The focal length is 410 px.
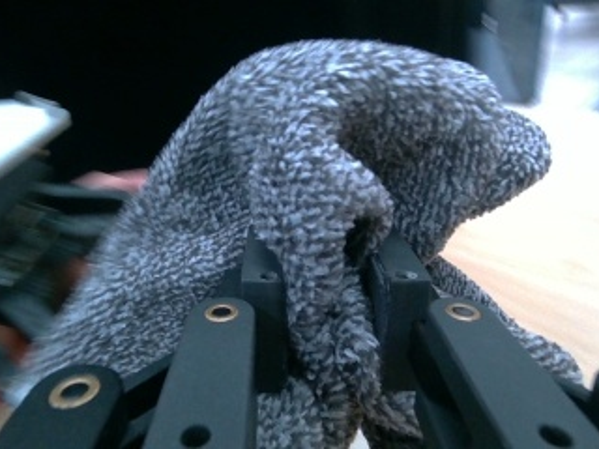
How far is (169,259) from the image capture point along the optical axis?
10.2 cm

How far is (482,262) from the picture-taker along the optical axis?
302mm

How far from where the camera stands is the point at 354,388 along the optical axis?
0.080 metres

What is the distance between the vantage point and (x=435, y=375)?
2.82 inches

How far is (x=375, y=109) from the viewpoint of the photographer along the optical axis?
0.085 m

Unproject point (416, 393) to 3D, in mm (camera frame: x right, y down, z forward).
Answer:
(22, 32, 77)

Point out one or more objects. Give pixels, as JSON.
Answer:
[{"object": "cloth", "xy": [358, 148]}]

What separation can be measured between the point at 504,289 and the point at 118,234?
0.838 ft

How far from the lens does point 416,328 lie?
76 millimetres

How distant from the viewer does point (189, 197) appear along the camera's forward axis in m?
0.105

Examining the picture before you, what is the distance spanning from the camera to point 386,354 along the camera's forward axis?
7.9 centimetres

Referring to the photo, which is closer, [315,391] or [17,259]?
[315,391]

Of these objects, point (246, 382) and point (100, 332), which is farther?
point (100, 332)

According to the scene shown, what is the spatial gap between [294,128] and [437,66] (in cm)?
3.5

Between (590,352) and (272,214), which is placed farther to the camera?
(590,352)

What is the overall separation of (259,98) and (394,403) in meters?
0.070

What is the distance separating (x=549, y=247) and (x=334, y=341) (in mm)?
283

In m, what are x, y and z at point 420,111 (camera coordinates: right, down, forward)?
(0.025, -0.024, 0.086)
